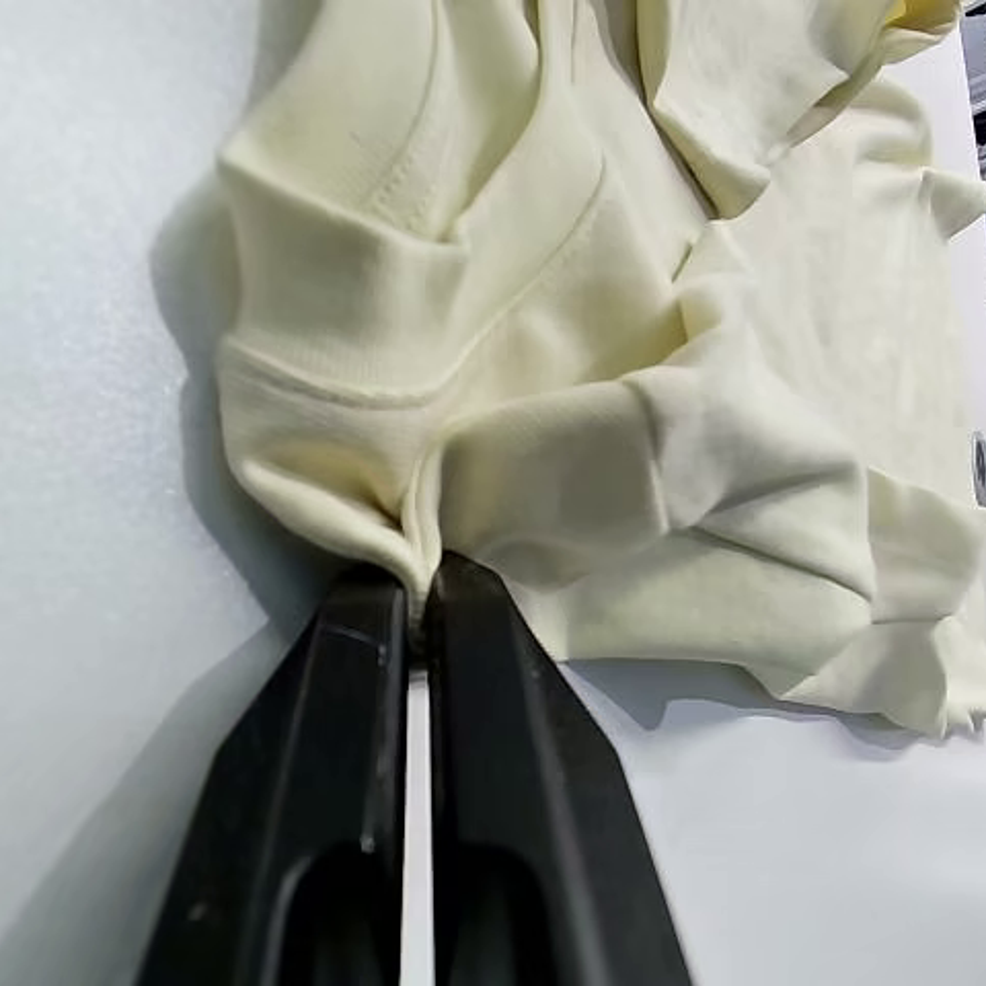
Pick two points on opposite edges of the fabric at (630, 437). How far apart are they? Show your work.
Physical size ≈ 12.0 cm
Opposite edges: (630, 72), (630, 656)
Size in the image = 656 - 72 = 584 px
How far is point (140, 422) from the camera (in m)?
0.072
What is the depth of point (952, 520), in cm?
19.3
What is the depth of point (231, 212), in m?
0.074
